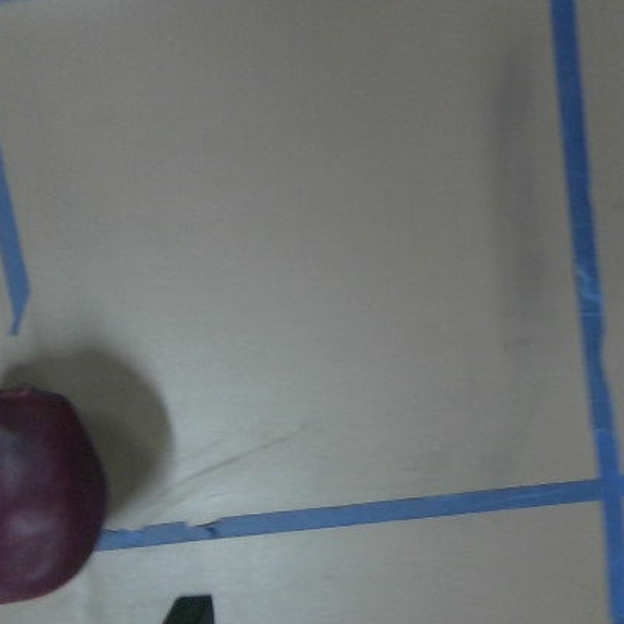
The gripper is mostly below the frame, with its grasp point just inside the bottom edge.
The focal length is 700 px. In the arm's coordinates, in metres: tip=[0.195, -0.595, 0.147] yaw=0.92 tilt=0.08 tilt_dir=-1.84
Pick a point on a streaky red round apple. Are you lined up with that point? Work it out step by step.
Streaky red round apple: pixel (2, 490)
Spot straight below the gripper: (424, 447)
Gap right in the picture ≈ -0.165 m
Gap up in the picture ≈ -0.006 m
Picture right, in the arm's axes = (cos(yaw), sin(yaw)) = (cos(0.92), sin(0.92)) = (0.606, 0.796)
Picture up, in the arm's axes = (-sin(yaw), cos(yaw)) = (-0.796, 0.606)
Move = gap right * picture right + gap up * picture up = -0.165 * (0.606, 0.796) + (-0.006) * (-0.796, 0.606) = (-0.095, -0.135) m
New position = tip + move = (0.195, -0.595) + (-0.095, -0.135) = (0.100, -0.730) m
Length of the move = sqrt((-0.095)^2 + (-0.135)^2) = 0.165 m
Lined up (within 0.02 m)? 0.165 >= 0.02, so no
